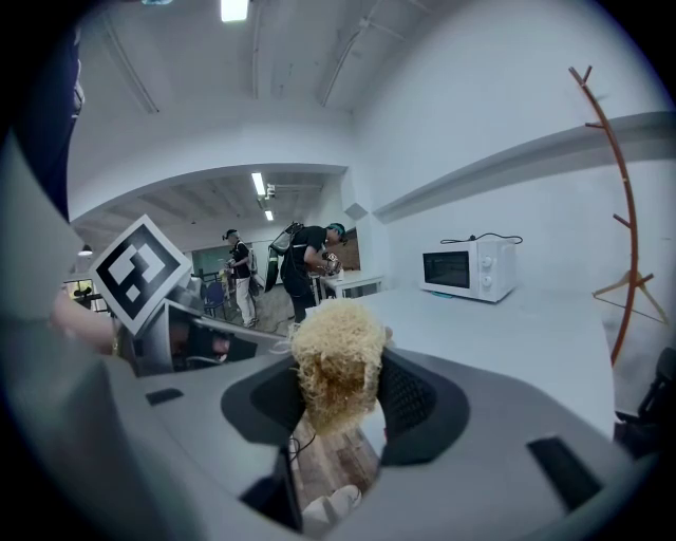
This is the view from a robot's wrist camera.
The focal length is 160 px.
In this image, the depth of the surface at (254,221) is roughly 519 centimetres.
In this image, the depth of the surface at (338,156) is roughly 178 centimetres.
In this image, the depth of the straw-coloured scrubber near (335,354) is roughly 9 centimetres.
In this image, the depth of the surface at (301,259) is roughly 145 centimetres.
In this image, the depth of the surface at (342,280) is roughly 166 centimetres.
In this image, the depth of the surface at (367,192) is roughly 184 centimetres.
